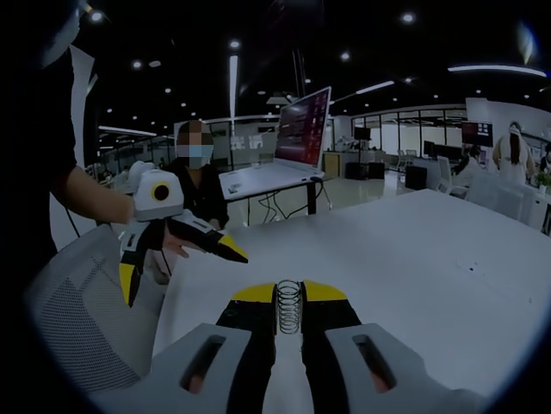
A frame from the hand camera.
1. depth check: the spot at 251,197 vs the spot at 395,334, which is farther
spot at 251,197
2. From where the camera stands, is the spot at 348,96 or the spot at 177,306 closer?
spot at 177,306
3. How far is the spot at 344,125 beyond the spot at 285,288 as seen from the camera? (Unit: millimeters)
5176
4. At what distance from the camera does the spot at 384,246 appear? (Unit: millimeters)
381
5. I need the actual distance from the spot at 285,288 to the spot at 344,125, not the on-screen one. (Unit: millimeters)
6091
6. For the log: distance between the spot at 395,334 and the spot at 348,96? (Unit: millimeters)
5878
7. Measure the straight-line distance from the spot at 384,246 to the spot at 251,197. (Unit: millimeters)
338
